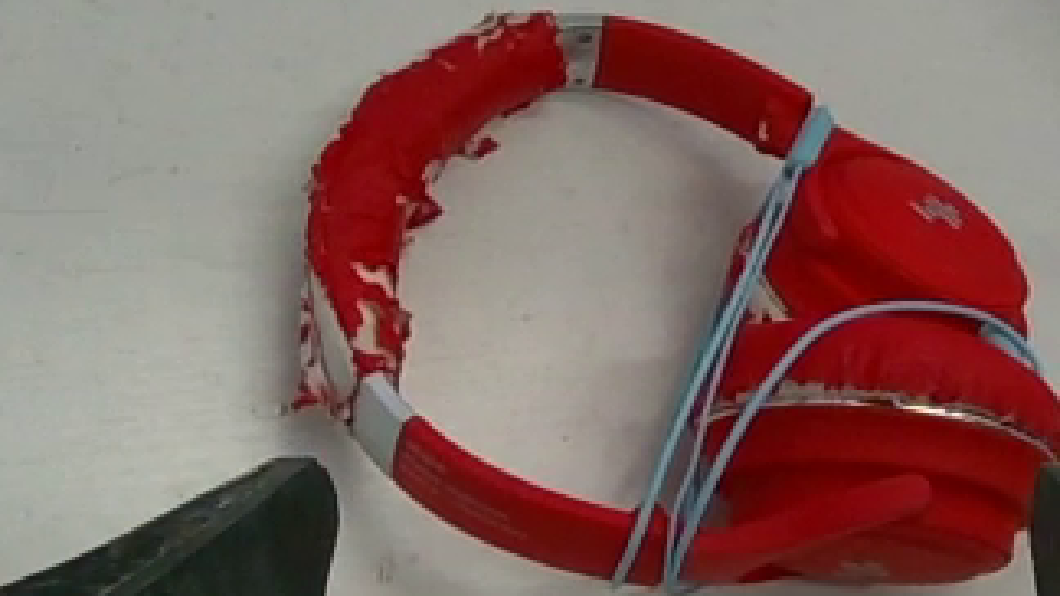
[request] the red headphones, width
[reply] 17.1cm
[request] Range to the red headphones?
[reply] 28.3cm
